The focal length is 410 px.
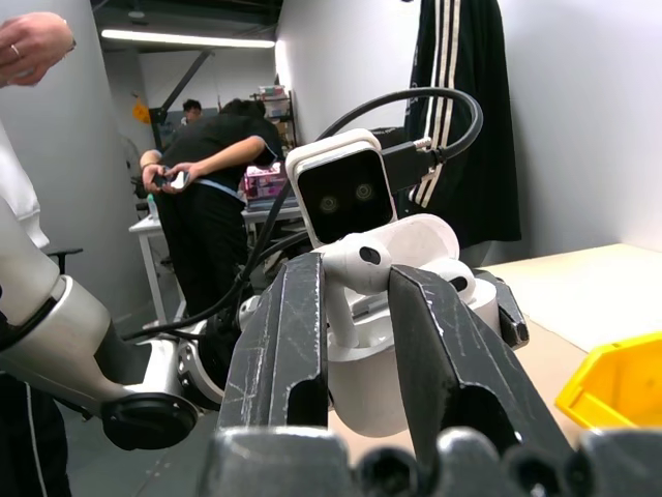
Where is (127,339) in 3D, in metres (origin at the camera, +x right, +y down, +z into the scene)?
(-0.156, 0.075, 0.319)

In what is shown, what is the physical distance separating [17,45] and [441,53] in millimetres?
920

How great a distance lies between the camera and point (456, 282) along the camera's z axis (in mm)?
152

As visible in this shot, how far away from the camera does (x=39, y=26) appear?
76.1 centimetres

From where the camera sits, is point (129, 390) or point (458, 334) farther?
point (129, 390)

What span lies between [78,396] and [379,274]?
279 mm

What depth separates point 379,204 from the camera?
197mm

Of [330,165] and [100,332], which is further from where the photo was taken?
[100,332]

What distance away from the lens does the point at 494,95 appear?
1.07m

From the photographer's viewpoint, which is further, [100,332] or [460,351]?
[100,332]

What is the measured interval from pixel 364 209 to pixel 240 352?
14.0cm

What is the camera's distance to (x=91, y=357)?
277 millimetres

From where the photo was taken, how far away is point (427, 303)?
74 millimetres

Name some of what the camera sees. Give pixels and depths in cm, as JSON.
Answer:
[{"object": "earbuds", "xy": [362, 271], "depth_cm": 9.9}]

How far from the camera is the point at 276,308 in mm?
73

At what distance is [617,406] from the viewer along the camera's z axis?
1.125ft

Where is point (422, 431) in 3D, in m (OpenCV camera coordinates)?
(0.017, 0.033, 0.072)

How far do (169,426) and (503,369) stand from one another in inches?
11.84
